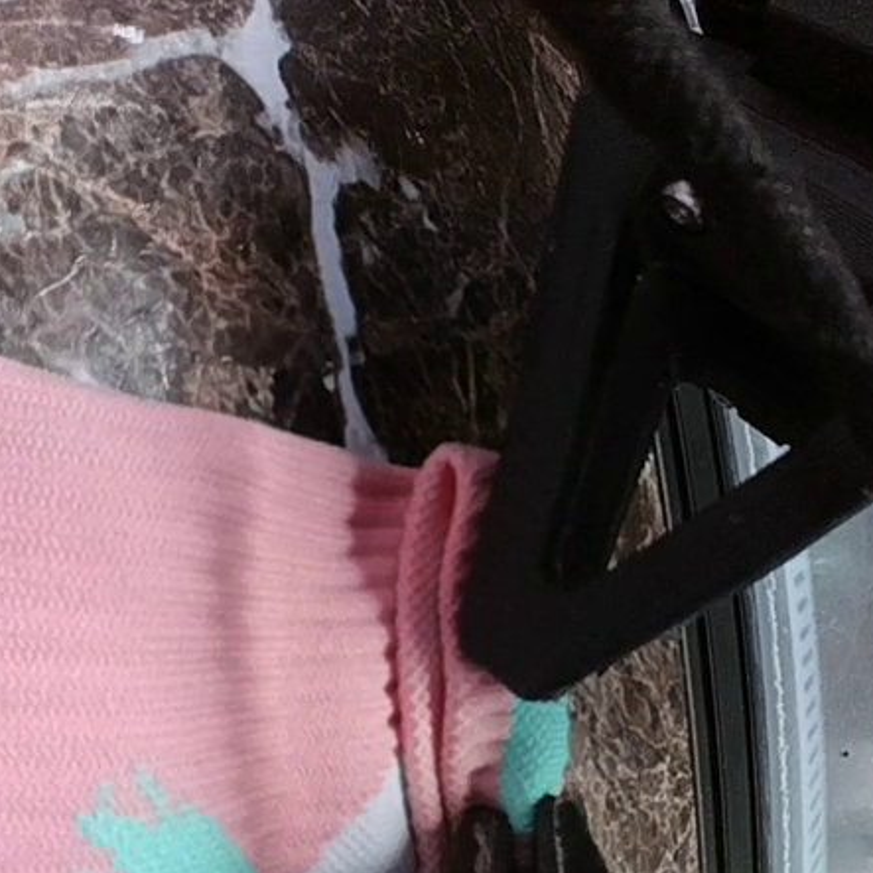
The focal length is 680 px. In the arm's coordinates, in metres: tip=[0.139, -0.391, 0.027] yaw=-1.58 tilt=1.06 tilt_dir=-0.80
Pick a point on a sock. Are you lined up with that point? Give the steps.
Sock: at (194, 714)
Spot straight below the gripper: (456, 816)
Error right in the image ≈ -0.050 m
Error up in the image ≈ 0.022 m
Image right, in the arm's axes = (cos(yaw), sin(yaw)) = (cos(-1.58), sin(-1.58)) = (-0.009, -1.000)
Image up, in the arm's axes = (-sin(yaw), cos(yaw)) = (1.000, -0.009)
Move = error right × image right + error up × image up = -0.050 × (-0.009, -1.000) + 0.022 × (1.000, -0.009) = (0.022, 0.050) m
Target = tip + move = (0.139, -0.391) + (0.022, 0.050) = (0.161, -0.341) m
Distance to move = √(0.022² + 0.050²) = 0.055 m
Lined up (within 0.02 m)? 0.055 ≥ 0.02, so no
